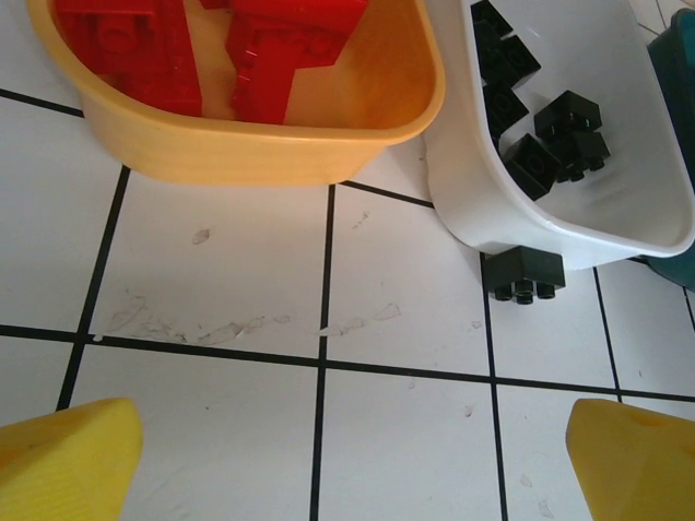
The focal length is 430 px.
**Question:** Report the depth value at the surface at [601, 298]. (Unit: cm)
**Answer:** 29.5 centimetres.

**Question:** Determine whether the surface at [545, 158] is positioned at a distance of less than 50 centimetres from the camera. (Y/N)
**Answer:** Y.

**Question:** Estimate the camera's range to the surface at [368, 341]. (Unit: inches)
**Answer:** 8.4 inches.

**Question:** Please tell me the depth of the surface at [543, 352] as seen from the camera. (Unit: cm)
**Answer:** 25.7 centimetres.

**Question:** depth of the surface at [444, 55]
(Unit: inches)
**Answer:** 9.6 inches.

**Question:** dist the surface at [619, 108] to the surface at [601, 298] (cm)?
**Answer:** 13.8 centimetres.

